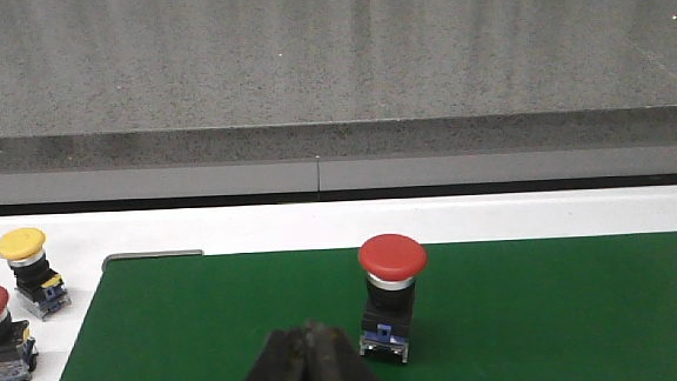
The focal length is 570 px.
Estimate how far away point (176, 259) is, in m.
0.45
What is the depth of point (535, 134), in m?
0.58
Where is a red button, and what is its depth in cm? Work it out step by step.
Position in the image: (390, 255)
Opposite edges: (359, 257), (427, 257)
Size in the image = 427 − 359 = 68 px
Actual size ≈ 3.9 cm
Distance from the camera = focal length × actual size / size in the image = 570 × 3.9 / 68 = 32.7 cm
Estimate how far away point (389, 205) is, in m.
0.61
